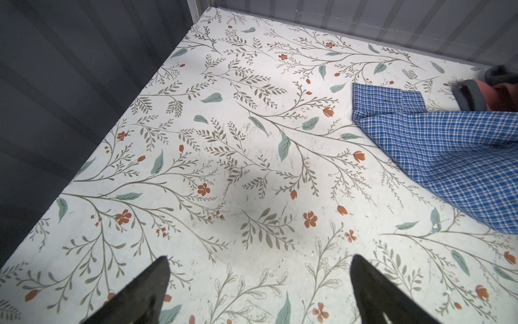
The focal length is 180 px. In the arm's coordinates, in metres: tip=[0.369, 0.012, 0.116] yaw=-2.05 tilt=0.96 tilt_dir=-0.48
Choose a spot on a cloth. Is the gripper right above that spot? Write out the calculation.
Cloth: at (456, 150)
Going straight down, the gripper lands at: (256, 266)
Gap right in the picture ≈ 0.253 m
Gap up in the picture ≈ 0.118 m
Picture right, in the arm's axes = (cos(yaw), sin(yaw)) = (cos(-2.05), sin(-2.05)) = (-0.461, -0.887)
Picture up, in the arm's axes = (-sin(yaw), cos(yaw)) = (0.887, -0.461)
Move = gap right × picture right + gap up × picture up = 0.253 × (-0.461, -0.887) + 0.118 × (0.887, -0.461) = (-0.012, -0.279) m
Goal = tip + move = (0.369, 0.012) + (-0.012, -0.279) = (0.357, -0.267) m
Distance to move = √((-0.012)² + (-0.279)²) = 0.279 m
Lined up (within 0.02 m)? 0.279 ≥ 0.02, so no
